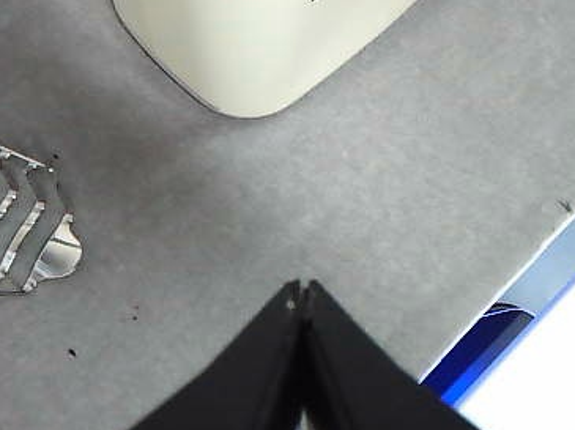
I want to know how far point column 504, row 369 is from the camera. 18.2 inches.
i need the depth for point column 555, row 133 19.0 inches.
Depth estimate for point column 41, row 322, please. 17.0 inches.
45 inches: is point column 479, row 262 farther than that from the camera? Nope.
Depth check: is point column 295, row 306 in front of point column 374, row 76 from the camera's point of view? Yep.
Report the point-to-point distance between point column 555, row 133 and point column 374, row 76. 5.1 inches.
How long would a straight line from point column 295, row 306 to point column 41, row 322 be? 13.7 inches.
